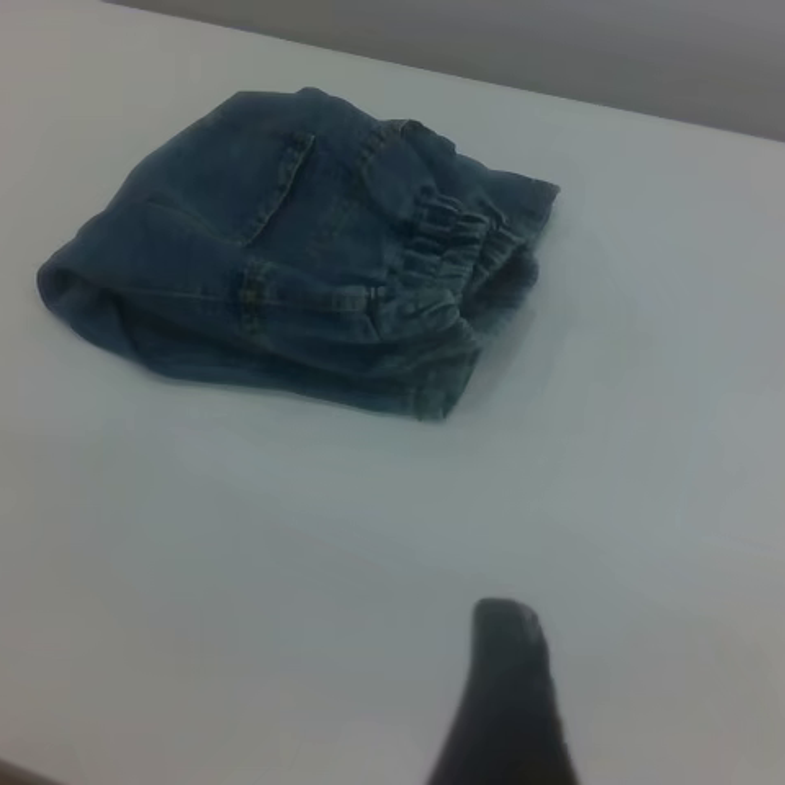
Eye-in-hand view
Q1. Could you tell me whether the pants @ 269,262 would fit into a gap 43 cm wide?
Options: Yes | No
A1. Yes

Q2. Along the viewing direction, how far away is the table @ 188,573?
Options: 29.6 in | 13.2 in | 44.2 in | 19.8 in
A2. 19.8 in

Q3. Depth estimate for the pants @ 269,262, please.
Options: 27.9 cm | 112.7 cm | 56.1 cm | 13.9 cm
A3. 56.1 cm

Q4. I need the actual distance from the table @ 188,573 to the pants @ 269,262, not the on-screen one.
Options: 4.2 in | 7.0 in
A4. 7.0 in

